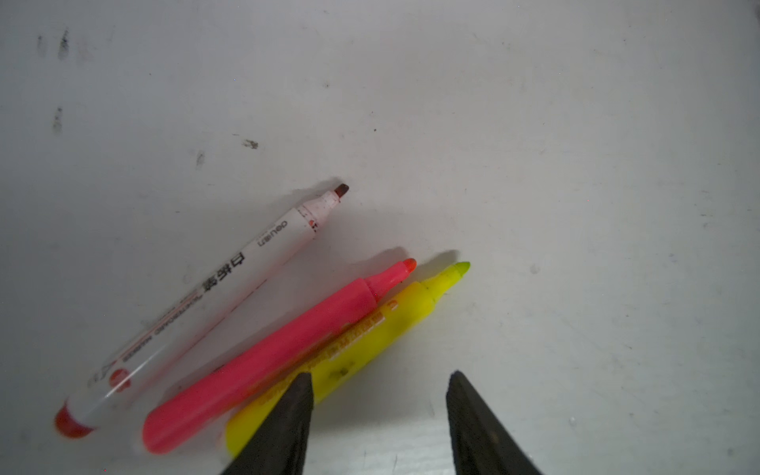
Query: How far is it from the fingertips to the yellow marker at [362, 342]? Answer in m.
Result: Roughly 0.020 metres
Query: Measured only along the gripper's pointing direction, how far away from the fingertips is the pink marker at [241, 378]? Answer in m.
Result: Roughly 0.009 metres
Query: Left or right of the claw is the pink marker at [241, 378]?
Result: Left
